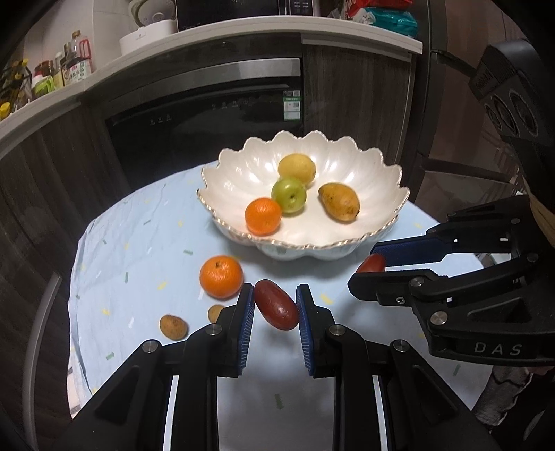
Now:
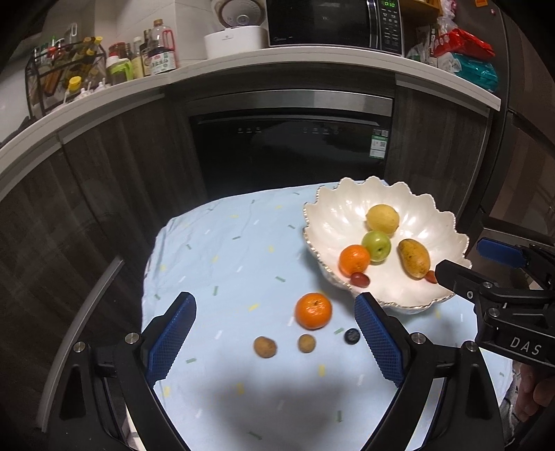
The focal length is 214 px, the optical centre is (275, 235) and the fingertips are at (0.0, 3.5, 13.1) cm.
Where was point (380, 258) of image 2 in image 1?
[296, 207]
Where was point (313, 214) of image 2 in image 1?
[213, 176]
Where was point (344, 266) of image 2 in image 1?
[250, 224]
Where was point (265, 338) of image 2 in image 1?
[170, 316]
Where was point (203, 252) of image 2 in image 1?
[116, 243]
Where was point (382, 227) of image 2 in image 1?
[294, 175]
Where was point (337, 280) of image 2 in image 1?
[242, 238]
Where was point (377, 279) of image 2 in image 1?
[296, 230]
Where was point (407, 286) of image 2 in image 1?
[333, 231]
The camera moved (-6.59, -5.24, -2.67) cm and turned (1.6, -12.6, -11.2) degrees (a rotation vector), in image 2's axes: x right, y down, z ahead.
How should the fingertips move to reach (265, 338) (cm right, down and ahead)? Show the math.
Same point in image 1: (170, 316)
Lens distortion: too large to triangulate
Estimated depth ~ 22.8 cm
Right of the camera ~ -1.1 cm
Down from the camera ~ 11.9 cm
Offset = (right, down, depth) - fingertips = (-1.1, 11.9, 22.8) - (0.0, 3.5, 13.1) = (-1.1, 8.4, 9.7) cm
Would closing now pinch that exact spot? no
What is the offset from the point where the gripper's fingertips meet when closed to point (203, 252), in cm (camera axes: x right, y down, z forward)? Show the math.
Same point in image 1: (116, 243)
Lens distortion: too large to triangulate
Estimated depth ~ 35.6 cm
Right of the camera ~ -12.5 cm
Down from the camera ~ 3.0 cm
Offset = (right, down, depth) - fingertips = (-12.5, 3.0, 35.6) - (0.0, 3.5, 13.1) = (-12.5, -0.5, 22.5) cm
Would closing now pinch that exact spot? no
